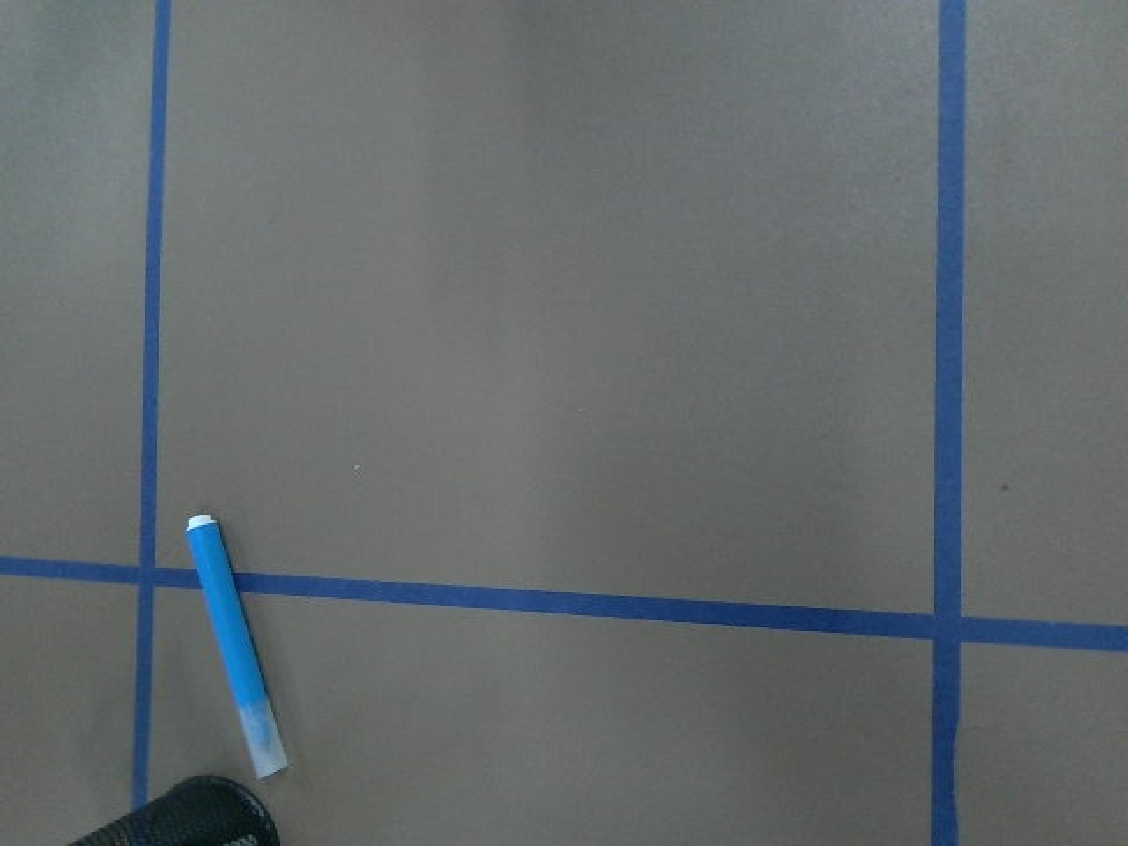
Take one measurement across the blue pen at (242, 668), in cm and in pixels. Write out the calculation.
Real size ≈ 13.5 cm
Endpoints: (198, 515), (273, 772)
Size in the image = √((273 - 198)² + (772 - 515)²) = 268 px
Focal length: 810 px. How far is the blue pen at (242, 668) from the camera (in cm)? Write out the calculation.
Depth = focal length × real size / size in the image = 810 × 13.5 / 268 = 40.8 cm
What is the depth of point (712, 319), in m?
0.359
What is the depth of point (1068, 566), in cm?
31.7
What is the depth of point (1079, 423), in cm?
31.7
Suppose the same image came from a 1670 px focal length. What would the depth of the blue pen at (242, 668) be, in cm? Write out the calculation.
Depth = focal length × real size / size in the image = 1670 × 13.5 / 268 = 84.1 cm
